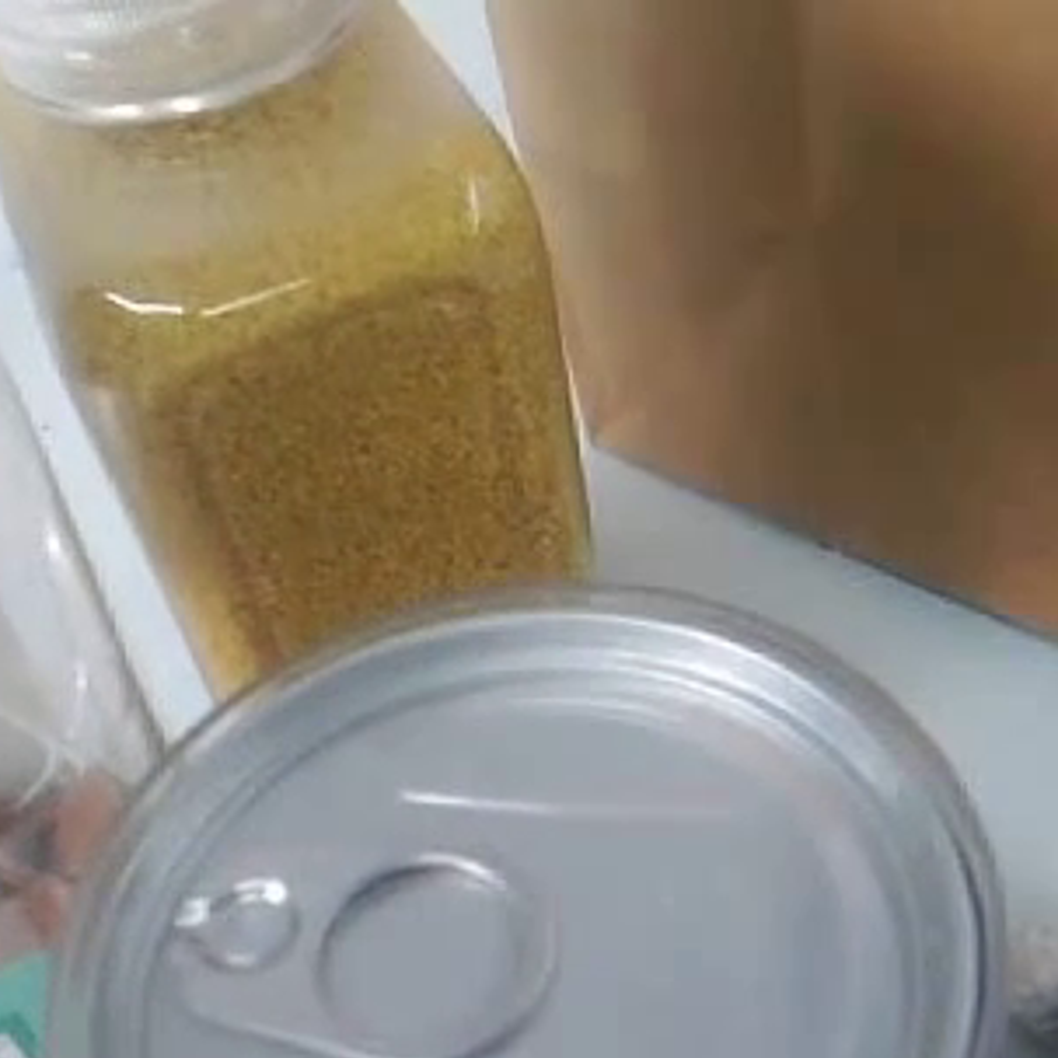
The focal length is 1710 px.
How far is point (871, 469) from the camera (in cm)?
29.1
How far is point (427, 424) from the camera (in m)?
0.195
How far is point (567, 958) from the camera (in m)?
0.133
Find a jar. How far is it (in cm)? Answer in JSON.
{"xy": [277, 228], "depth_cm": 18.2}
